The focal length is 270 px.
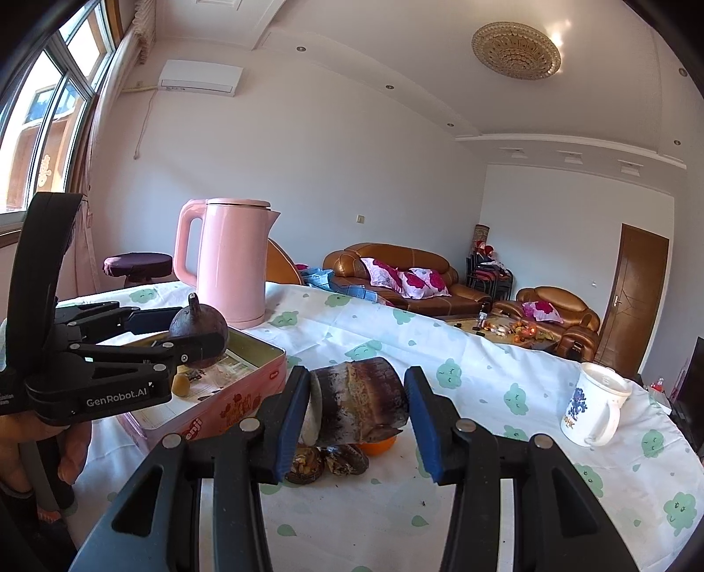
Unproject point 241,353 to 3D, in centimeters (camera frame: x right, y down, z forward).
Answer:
(-15.7, 6.9, 34.6)

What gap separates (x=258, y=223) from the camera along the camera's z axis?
0.430 m

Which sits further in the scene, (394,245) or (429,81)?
(394,245)

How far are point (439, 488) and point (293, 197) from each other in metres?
2.708

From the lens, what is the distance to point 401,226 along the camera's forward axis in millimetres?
3374

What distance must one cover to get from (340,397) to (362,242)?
10.189 feet

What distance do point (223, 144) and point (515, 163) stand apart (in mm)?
4334

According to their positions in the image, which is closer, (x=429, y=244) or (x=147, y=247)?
(x=147, y=247)

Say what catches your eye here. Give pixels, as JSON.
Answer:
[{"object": "white mug", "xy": [593, 407]}, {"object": "orange", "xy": [379, 445]}]

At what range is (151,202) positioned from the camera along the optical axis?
174.0 centimetres

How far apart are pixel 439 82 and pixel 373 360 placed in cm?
332.6

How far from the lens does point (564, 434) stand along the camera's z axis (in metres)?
0.262

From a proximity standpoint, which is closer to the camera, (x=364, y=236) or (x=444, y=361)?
(x=444, y=361)

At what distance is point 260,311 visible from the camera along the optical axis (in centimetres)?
49.0

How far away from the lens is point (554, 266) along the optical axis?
324.4cm

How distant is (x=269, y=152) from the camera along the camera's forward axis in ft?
7.269

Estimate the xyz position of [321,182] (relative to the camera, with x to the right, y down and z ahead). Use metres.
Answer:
(-0.350, -1.261, 2.621)

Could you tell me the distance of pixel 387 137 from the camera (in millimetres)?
2865
